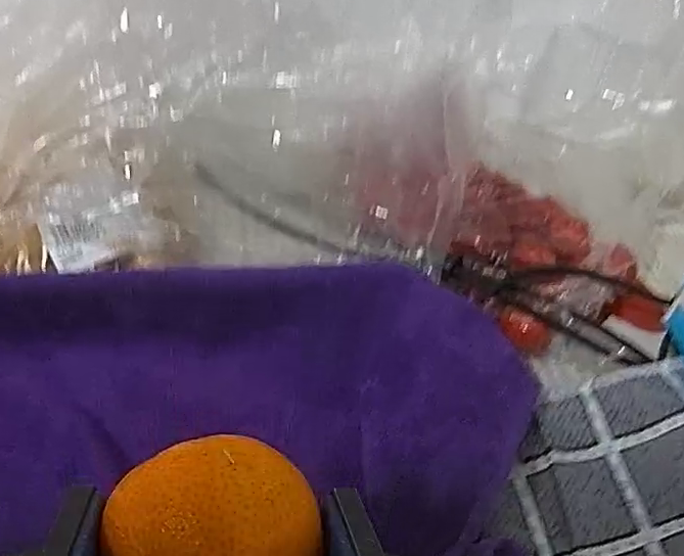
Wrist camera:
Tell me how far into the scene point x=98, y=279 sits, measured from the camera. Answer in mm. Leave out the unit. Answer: 237
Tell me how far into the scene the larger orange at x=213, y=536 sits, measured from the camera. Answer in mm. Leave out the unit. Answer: 92
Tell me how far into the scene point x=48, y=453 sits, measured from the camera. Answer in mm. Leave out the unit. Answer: 199
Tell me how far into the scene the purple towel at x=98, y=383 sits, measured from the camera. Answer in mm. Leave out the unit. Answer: 229
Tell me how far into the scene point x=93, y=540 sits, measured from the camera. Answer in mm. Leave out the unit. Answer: 93
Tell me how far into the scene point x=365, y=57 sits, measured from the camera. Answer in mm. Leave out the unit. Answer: 211
